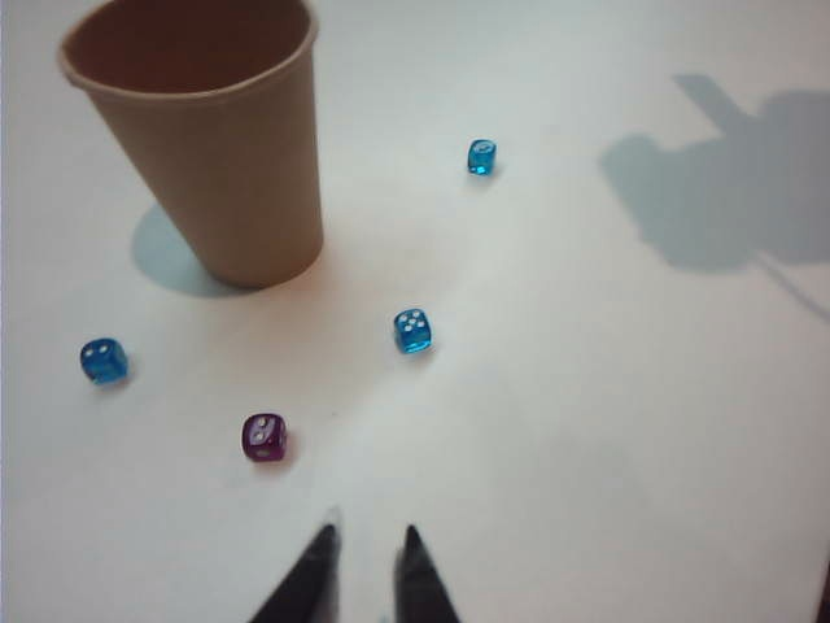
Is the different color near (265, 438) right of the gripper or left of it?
The different color near (265, 438)? left.
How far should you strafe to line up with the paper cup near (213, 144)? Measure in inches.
Roughly 2.2 in left for the paper cup near (213, 144).
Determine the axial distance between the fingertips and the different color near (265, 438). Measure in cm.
8.1 cm along the approach axis.
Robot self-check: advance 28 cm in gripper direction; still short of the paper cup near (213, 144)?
No
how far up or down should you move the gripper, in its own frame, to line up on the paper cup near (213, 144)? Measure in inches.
The up/down offset of the paper cup near (213, 144) from the tool axis, in gripper coordinates, is 1.5 in up.
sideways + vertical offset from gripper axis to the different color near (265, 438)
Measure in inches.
The sideways and vertical offset from the gripper's axis to the different color near (265, 438) is 1.7 in left and 1.9 in down.
